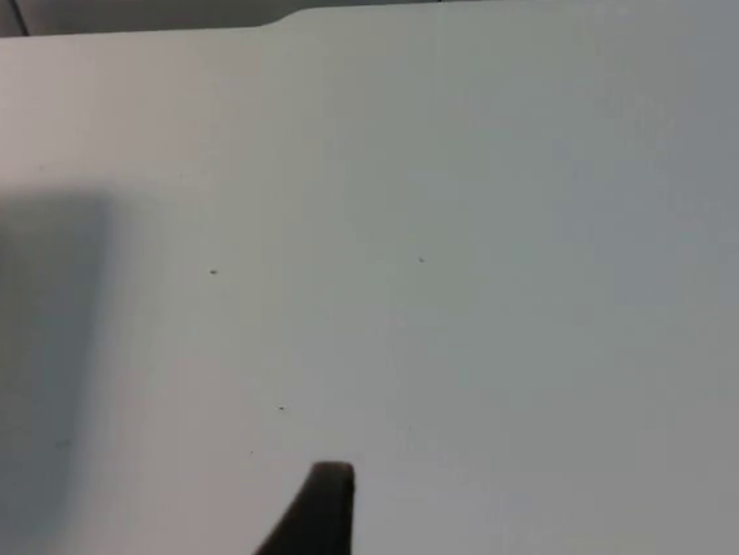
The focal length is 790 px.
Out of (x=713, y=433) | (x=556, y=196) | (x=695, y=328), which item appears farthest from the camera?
(x=556, y=196)

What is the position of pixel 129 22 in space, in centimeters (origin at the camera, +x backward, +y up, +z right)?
(-79.9, 25.0, -23.5)

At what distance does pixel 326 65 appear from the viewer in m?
0.694

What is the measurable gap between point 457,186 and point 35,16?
475 millimetres

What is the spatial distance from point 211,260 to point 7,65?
0.317 metres

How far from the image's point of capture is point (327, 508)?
9.9 centimetres

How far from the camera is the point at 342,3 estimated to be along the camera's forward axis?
794 mm

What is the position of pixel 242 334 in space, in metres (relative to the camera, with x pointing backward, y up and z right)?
(-0.495, -0.036, -0.080)

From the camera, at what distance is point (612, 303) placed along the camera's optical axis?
19.78 inches

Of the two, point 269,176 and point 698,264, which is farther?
point 269,176

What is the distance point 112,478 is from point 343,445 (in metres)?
0.126

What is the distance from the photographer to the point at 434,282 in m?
0.520

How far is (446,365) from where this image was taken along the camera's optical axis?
47.4 cm

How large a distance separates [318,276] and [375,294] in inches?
1.65

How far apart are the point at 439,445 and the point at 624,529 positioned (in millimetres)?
104

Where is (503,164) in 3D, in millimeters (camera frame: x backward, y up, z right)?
(-599, 85, 101)

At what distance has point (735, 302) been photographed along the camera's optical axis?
0.500 m

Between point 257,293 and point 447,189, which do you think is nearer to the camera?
point 257,293

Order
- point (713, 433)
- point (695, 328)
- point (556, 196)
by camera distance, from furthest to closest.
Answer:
1. point (556, 196)
2. point (695, 328)
3. point (713, 433)

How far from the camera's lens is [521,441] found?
0.437m

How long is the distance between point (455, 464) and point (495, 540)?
0.153ft

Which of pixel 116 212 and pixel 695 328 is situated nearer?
pixel 695 328

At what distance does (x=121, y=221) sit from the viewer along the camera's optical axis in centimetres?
56.9
